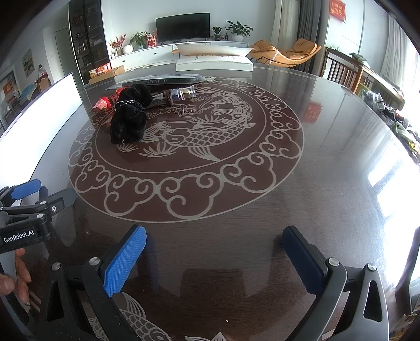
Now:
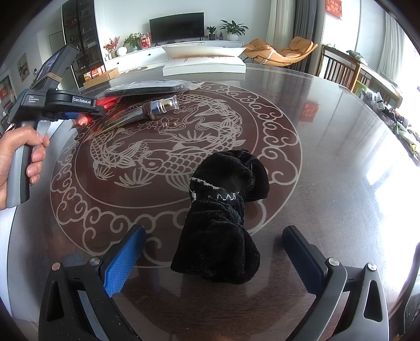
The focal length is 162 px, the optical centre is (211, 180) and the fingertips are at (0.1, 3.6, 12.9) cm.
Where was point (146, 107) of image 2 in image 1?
[167, 94]
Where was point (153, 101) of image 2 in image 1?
[173, 89]
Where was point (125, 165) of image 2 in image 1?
[148, 140]
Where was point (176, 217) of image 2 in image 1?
[199, 179]
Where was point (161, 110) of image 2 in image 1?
[181, 97]
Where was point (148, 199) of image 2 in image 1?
[173, 165]
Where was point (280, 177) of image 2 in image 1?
[285, 152]
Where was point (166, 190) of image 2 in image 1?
[188, 158]
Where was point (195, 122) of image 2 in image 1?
[211, 108]
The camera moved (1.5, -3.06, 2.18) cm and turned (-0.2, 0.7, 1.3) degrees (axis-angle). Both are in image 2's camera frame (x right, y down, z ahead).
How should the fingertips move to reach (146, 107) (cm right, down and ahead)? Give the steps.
In image 1: (167, 94)
Lens distortion: too large to triangulate
Depth ≈ 18.7 cm
Right of the camera ≈ -8.6 cm
Down from the camera ≈ -9.6 cm
From the fingertips = (right, down, depth) − fingertips = (-8.6, -9.6, 18.7) − (0.1, 3.6, 12.9) = (-8.7, -13.2, 5.8) cm
Between the fingers? no
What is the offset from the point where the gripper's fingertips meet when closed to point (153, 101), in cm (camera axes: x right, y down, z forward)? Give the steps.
In image 1: (173, 89)
Lens distortion: too large to triangulate
Depth ≈ 18.9 cm
Right of the camera ≈ -7.9 cm
Down from the camera ≈ -10.5 cm
From the fingertips = (right, down, depth) − fingertips = (-7.9, -10.5, 18.9) − (0.1, 3.6, 12.9) = (-8.0, -14.1, 6.0) cm
Between the fingers? no
